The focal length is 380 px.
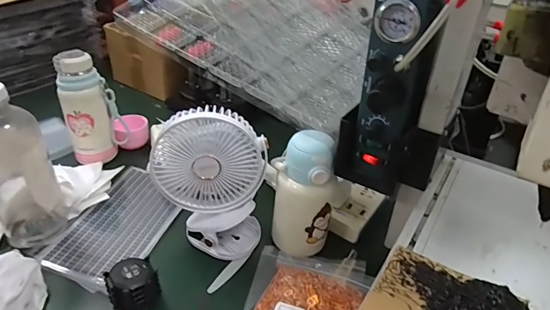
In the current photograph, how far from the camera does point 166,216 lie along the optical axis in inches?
23.94

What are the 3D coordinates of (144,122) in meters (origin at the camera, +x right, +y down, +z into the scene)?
(-0.258, -0.066, 0.754)

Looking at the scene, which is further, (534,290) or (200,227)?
(200,227)

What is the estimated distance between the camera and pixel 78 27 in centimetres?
97.6

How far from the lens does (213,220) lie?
0.557m

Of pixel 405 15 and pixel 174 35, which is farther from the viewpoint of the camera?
pixel 174 35

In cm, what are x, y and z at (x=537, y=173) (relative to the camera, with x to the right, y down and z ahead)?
(15.4, 1.0, 22.7)

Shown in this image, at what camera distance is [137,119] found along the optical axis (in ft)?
2.460

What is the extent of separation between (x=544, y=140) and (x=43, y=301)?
0.538 metres

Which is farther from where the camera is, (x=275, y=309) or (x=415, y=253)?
(x=275, y=309)

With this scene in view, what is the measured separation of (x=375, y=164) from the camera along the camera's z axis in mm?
472

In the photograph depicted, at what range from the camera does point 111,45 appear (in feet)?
3.124

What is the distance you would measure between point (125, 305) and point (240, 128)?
25.0 centimetres

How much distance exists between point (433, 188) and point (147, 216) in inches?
16.64

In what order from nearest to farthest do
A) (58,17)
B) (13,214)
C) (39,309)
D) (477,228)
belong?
(477,228)
(39,309)
(13,214)
(58,17)

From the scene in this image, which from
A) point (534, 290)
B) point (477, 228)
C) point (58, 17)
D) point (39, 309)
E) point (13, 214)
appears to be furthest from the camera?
point (58, 17)

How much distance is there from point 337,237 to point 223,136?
0.231 m

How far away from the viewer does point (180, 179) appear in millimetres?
534

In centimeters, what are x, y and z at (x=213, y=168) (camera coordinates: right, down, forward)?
(-8.3, 1.8, 51.4)

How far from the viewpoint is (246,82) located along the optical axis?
1.797 ft

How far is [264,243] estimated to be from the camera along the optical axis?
0.580 meters

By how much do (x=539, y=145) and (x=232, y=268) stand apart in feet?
1.361

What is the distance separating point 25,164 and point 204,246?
254 mm
